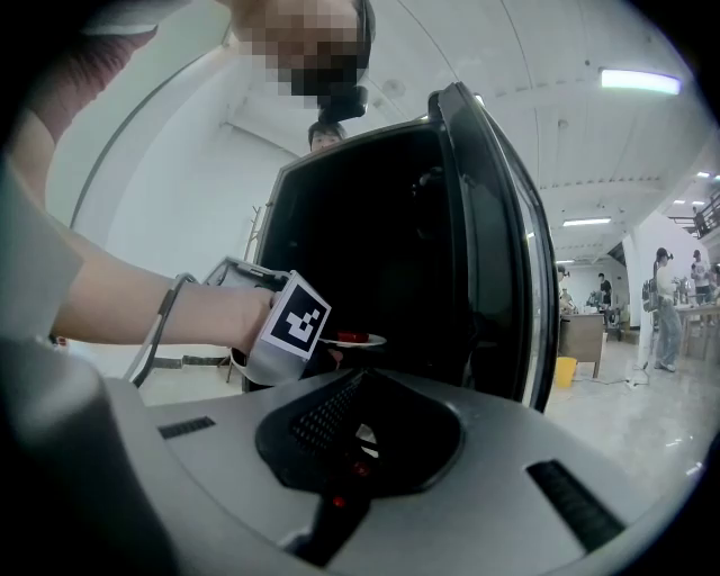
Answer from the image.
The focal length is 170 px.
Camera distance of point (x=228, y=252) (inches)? 57.0 inches.
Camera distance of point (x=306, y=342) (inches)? 5.6 inches.
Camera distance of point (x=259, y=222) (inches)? 61.9 inches.
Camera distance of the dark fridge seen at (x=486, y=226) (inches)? 4.9 inches.
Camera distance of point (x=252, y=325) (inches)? 4.9 inches.
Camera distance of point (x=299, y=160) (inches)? 11.8 inches.
